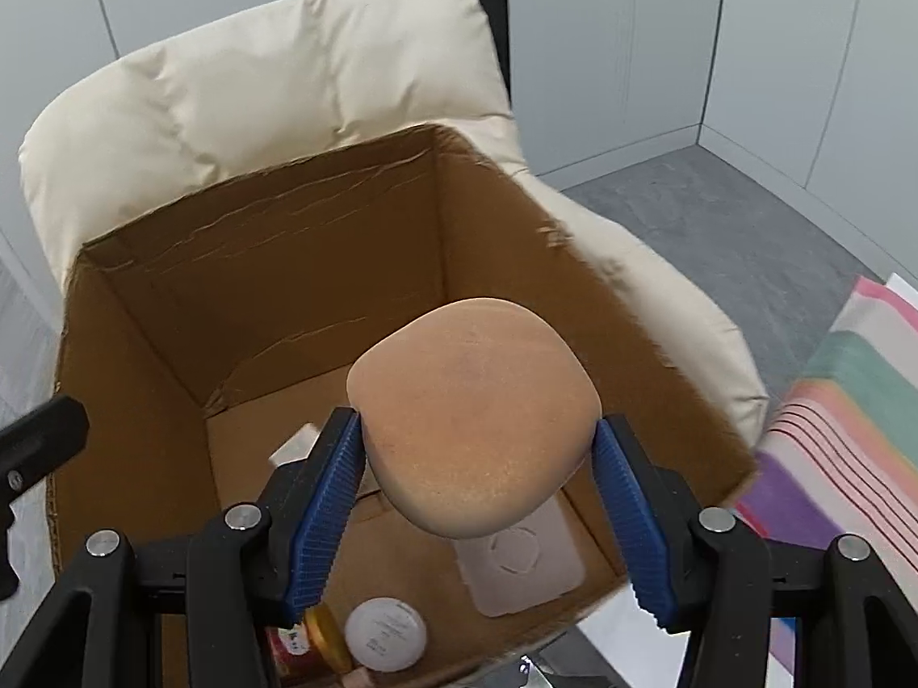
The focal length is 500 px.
### For the part of the striped cloth at pixel (877, 427) to be kept by the crop, which half of the frame should be trimmed off, left or right?
Left.

### If a curtain were drawn across the photo starting from the left edge, would the cardboard box at pixel (218, 321) be hidden before the centre is?
Yes.

